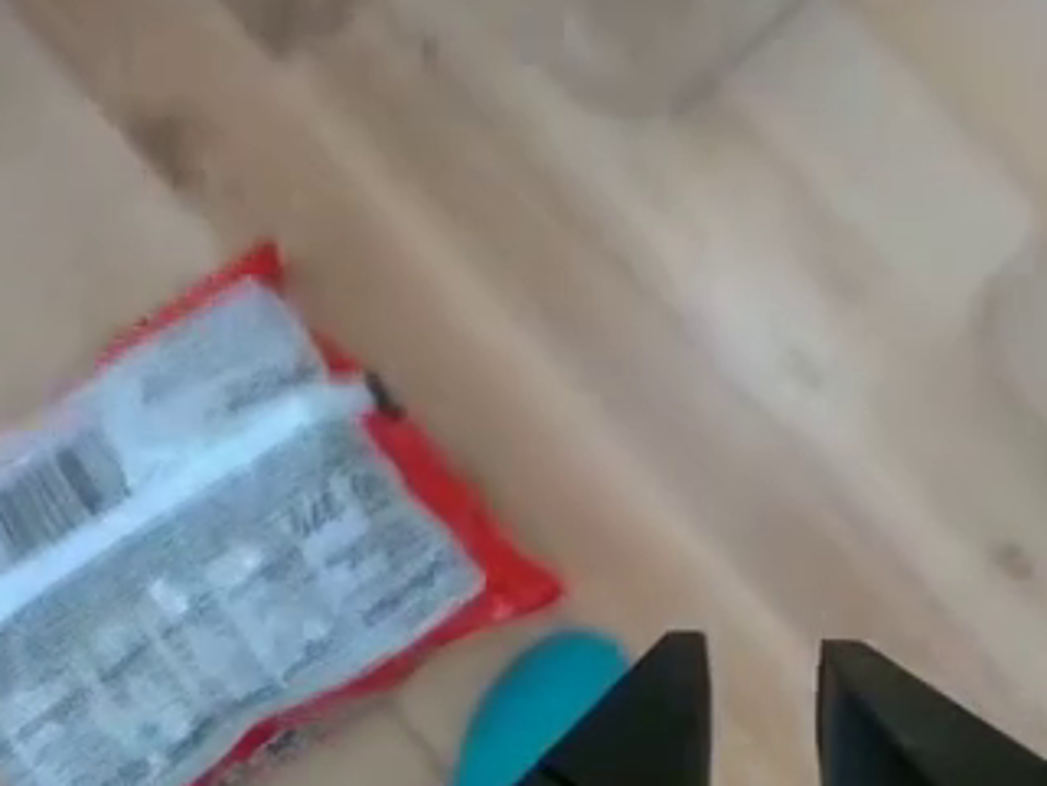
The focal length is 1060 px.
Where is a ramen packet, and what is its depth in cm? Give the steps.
Pixel: (187, 565)
Edge pixels: (64, 400), (307, 739)
Size in pixels = sqrt((307 - 64)^2 + (739 - 400)^2) = 417 px
True size: about 9.5 cm
Depth = focal length * true size / size in pixels = 1060 * 9.5 / 417 = 24.1 cm
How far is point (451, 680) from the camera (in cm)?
27.3
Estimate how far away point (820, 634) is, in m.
0.280
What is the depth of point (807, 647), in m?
0.280
